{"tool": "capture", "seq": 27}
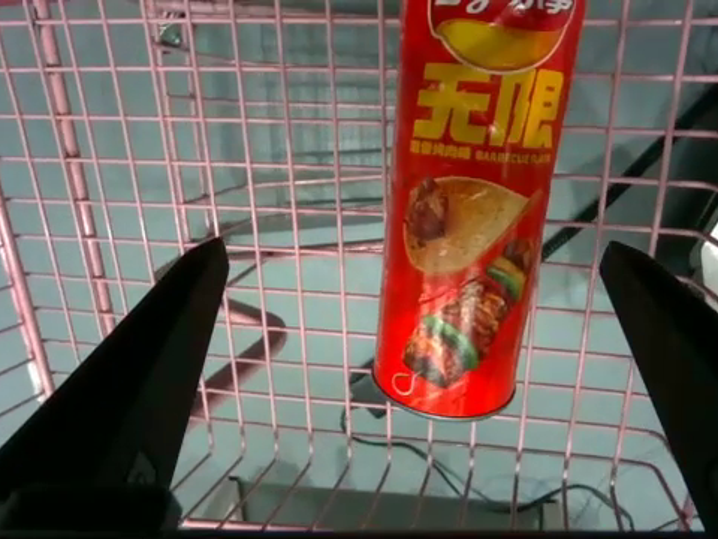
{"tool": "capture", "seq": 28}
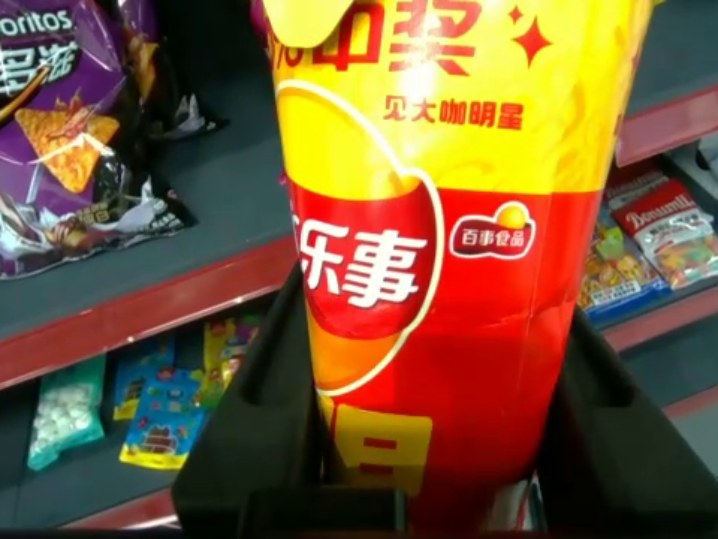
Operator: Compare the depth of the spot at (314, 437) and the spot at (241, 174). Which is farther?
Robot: the spot at (241, 174)
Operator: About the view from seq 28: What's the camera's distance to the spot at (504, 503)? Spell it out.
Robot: eight centimetres
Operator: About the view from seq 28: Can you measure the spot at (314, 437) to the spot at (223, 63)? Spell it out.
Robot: fifty-nine centimetres
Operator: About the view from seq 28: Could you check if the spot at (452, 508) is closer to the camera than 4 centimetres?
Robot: no
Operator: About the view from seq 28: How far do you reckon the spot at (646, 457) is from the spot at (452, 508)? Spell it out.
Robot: three centimetres
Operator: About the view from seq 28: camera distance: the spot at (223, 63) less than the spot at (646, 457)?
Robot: no
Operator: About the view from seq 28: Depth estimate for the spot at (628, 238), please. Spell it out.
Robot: seventy-six centimetres
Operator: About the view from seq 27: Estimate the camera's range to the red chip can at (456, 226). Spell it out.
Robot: seventeen centimetres
